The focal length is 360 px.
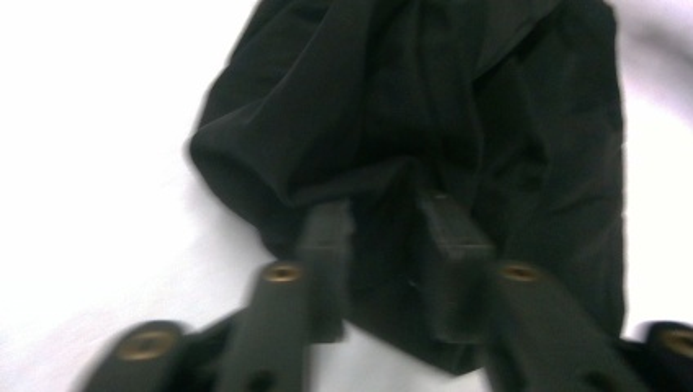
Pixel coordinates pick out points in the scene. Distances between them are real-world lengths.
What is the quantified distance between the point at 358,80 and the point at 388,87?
0.01 meters

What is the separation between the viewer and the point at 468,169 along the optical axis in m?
0.13

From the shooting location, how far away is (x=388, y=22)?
0.12m

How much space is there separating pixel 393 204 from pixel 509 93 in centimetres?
9.3

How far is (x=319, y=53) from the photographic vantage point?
0.11 meters

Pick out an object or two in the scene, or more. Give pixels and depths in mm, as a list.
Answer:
- garment [409, 106]: 120 mm

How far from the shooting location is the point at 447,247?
0.264 feet

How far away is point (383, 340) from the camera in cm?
12.2

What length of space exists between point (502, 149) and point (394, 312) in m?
0.09

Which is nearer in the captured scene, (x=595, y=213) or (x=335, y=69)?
(x=335, y=69)

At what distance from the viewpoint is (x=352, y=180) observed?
0.12 meters

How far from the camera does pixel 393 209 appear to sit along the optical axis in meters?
0.12

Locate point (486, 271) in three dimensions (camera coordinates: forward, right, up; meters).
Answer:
(0.076, 0.030, -0.016)

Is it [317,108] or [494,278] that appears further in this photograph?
[317,108]

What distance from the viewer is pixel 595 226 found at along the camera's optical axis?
173 millimetres

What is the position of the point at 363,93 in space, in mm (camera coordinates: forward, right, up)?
(120, 6, 35)

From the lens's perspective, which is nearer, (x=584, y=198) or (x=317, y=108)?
(x=317, y=108)

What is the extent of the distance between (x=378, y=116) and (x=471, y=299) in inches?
2.71
